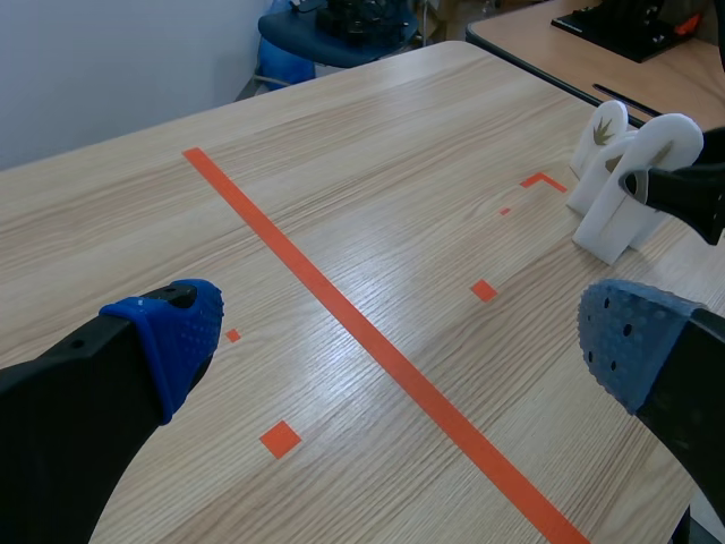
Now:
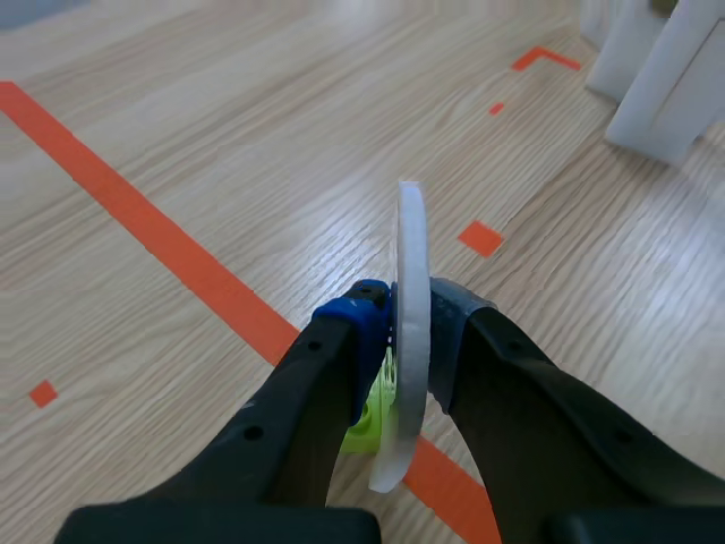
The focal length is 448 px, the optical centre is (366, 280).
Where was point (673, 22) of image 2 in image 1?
[611, 182]
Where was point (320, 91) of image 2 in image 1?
[393, 183]
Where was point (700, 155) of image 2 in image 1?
[632, 260]
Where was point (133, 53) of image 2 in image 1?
[274, 140]
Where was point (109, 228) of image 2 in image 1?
[264, 251]
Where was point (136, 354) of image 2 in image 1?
[282, 323]
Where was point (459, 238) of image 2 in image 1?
[470, 288]
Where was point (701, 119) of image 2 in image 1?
[628, 239]
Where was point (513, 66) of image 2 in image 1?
[522, 184]
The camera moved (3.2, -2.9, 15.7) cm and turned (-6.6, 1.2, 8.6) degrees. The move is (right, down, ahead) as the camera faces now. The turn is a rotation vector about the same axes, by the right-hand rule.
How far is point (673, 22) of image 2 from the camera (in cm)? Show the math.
Same point in image 1: (611, 182)
Lens distortion: small
Corrected for the turn = (611, 182) rotated by (6.6, -1.2, -8.6) degrees = (586, 91)
Disparity in x = 586 − 673 = -87 px
Pixels from centre = 586 − 366 = 220 px
Depth = (focal length × move right − pixels from centre × move ahead) ÷ disparity = (448 × 3.2 − 220 × 15.7) ÷ (-87) = (1433.6 − 3454) ÷ (-87) = -2020.4 ÷ (-87) = 23.2 cm
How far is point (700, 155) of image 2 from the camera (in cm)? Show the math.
Same point in image 1: (632, 260)
Lens distortion: small
Corrected for the turn = (632, 260) rotated by (6.6, -1.2, -8.6) degrees = (614, 169)
Disparity in x = 614 − 700 = -86 px
Pixels from centre = 614 − 366 = 248 px
Depth = (focal length × move right − pixels from centre × move ahead) ÷ disparity = (448 × 3.2 − 248 × 15.7) ÷ (-86) = (1433.6 − 3893.6) ÷ (-86) = -2460 ÷ (-86) = 28.6 cm
